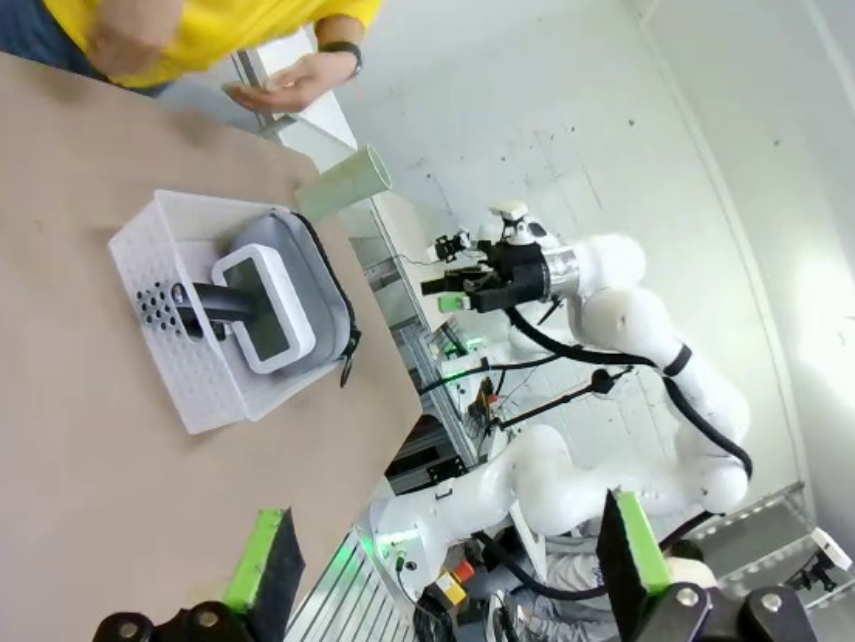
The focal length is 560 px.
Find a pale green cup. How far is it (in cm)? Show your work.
Location: (344, 183)
Opposite edges: (331, 168), (348, 206)
Apparent size = sqrt((348 - 331)^2 + (206 - 168)^2) = 42 px
Actual size: about 7.4 cm
Distance = focal length * actual size / apparent size = 560 * 7.4 / 42 = 98.7 cm
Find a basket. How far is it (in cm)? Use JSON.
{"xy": [199, 374], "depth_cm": 46.0}
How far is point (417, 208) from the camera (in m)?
3.551
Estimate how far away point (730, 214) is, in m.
3.032
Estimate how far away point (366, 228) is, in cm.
219.6
